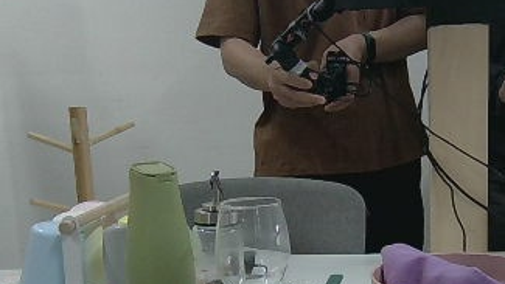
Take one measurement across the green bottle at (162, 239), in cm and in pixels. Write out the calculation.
Physical span: about 5.9 cm
Endpoints: (128, 241), (190, 238)
Span in pixels = sqrt((190 - 128)^2 + (241 - 238)^2) = 62 px
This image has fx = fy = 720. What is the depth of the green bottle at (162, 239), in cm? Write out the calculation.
Depth = focal length * physical span / span in pixels = 720 * 5.9 / 62 = 68.5 cm
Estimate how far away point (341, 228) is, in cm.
135.6
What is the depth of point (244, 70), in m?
1.56
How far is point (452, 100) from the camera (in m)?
1.18
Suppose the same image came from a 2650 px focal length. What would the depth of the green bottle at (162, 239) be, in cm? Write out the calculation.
Depth = focal length * physical span / span in pixels = 2650 * 5.9 / 62 = 252.2 cm
